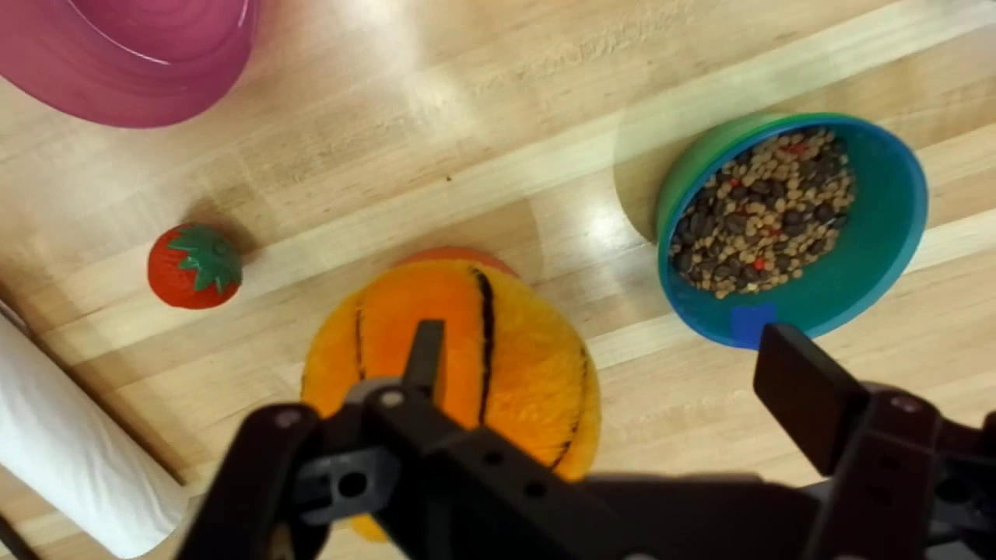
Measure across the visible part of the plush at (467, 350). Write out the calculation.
Actual span ≈ 10.5 cm
Edge pixels: (330, 314), (598, 385)
Apparent span = √((598 − 330)² + (385 − 314)²) = 277 px
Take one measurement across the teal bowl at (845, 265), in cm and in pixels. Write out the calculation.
Actual span ≈ 12.1 cm
Edge pixels: (656, 238), (926, 219)
Apparent span = √((926 − 656)² + (238 − 219)²) = 271 px
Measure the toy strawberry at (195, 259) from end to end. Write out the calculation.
Actual span ≈ 4.3 cm
Edge pixels: (195, 222), (195, 309)
Apparent span = 309 − 222 = 87 px
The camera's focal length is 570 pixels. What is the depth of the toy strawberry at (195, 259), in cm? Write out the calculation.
Distance = focal length × actual span / apparent span = 570 × 4.3 / 87 = 28.2 cm
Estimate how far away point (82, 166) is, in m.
0.286
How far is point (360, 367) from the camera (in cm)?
20.2
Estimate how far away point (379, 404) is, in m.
0.110
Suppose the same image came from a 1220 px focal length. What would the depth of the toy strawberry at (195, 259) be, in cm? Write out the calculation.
Distance = focal length × actual span / apparent span = 1220 × 4.3 / 87 = 60.3 cm
